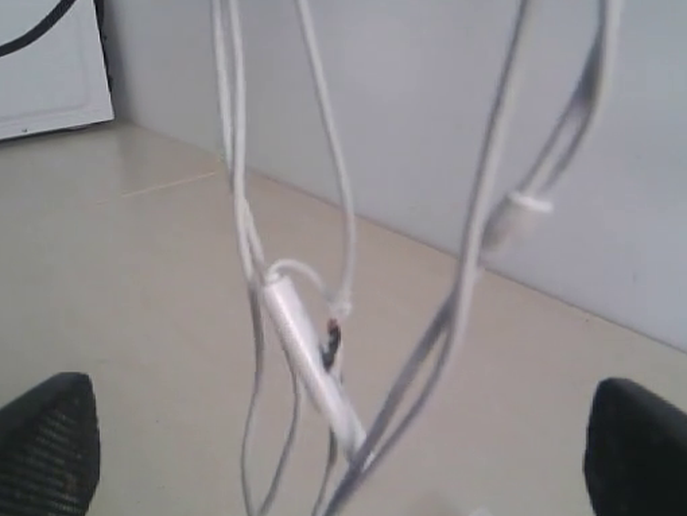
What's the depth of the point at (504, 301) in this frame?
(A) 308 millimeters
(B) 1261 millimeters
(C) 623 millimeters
C
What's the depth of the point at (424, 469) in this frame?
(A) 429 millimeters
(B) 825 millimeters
A
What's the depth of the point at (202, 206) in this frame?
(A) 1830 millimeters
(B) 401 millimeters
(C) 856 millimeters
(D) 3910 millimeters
C
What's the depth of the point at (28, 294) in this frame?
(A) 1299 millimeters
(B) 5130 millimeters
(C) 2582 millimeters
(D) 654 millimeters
D
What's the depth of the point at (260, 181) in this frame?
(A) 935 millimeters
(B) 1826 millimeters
A
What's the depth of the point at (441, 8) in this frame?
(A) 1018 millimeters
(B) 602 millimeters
B
